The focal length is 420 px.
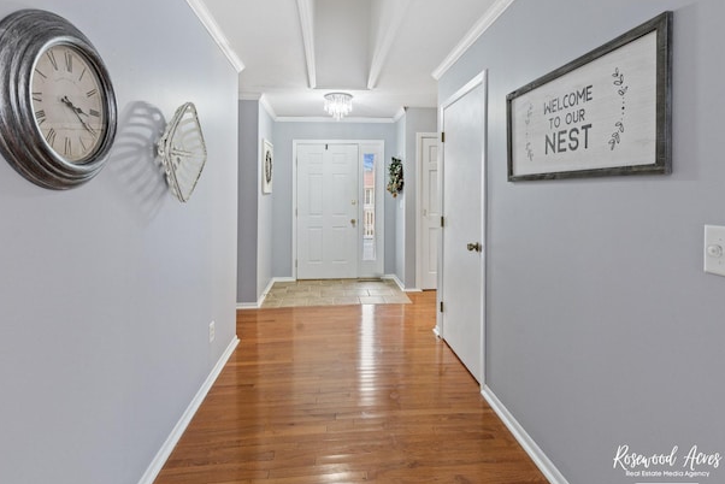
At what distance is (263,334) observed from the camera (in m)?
3.85

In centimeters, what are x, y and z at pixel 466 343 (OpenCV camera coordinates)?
(76, 74, 304)

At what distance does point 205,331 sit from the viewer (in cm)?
267

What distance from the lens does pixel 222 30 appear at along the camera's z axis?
9.32ft

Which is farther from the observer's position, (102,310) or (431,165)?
(431,165)

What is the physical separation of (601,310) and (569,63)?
982 millimetres

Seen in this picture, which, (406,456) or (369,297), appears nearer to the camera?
(406,456)

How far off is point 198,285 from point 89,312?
1.16 metres

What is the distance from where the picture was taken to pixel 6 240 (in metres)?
1.02

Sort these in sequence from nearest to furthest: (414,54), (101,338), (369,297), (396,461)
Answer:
(101,338), (396,461), (414,54), (369,297)

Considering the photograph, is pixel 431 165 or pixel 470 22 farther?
pixel 431 165

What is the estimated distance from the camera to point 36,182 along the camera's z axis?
1110 millimetres

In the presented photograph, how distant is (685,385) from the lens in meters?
1.17

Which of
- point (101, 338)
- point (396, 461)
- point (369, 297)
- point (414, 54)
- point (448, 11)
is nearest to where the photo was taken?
point (101, 338)

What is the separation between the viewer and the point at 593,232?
5.12 feet

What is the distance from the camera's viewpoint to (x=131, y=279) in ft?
5.39

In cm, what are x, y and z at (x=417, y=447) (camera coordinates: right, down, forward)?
(27, 102, 207)

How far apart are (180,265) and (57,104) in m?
1.14

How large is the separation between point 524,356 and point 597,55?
4.53ft

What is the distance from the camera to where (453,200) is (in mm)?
3327

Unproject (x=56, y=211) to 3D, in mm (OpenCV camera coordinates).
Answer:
(-877, -88, 1198)

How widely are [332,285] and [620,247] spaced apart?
15.5ft

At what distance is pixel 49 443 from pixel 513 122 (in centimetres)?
230
